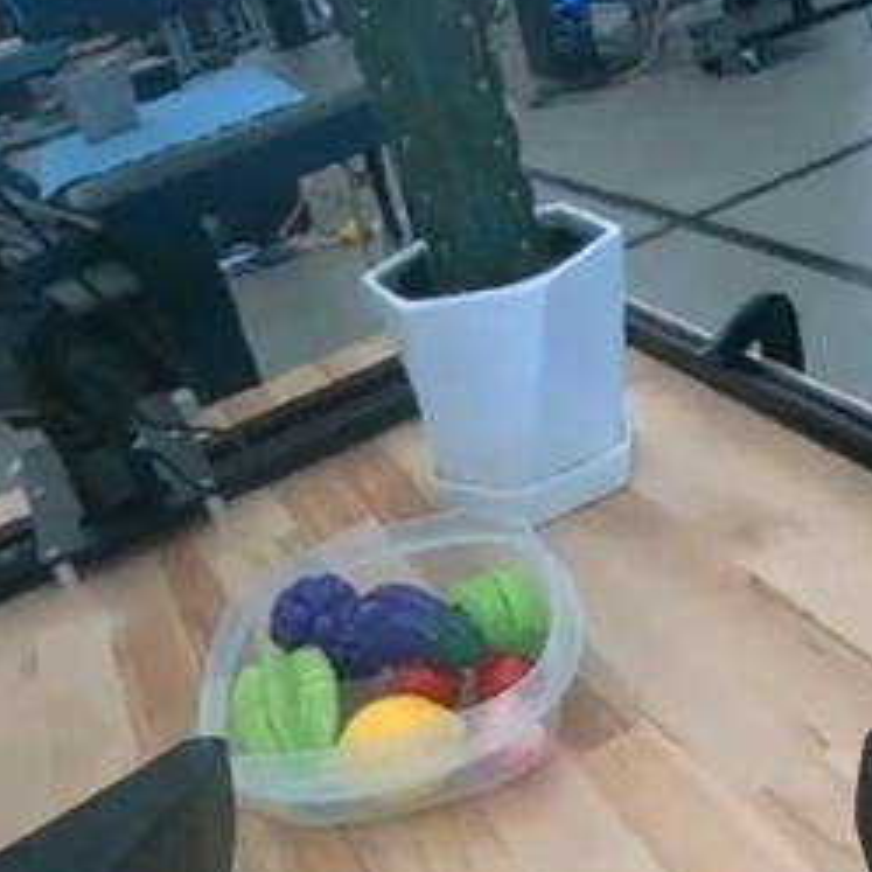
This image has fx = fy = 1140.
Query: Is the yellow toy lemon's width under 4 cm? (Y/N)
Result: N
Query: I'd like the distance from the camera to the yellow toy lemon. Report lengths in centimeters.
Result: 45.9
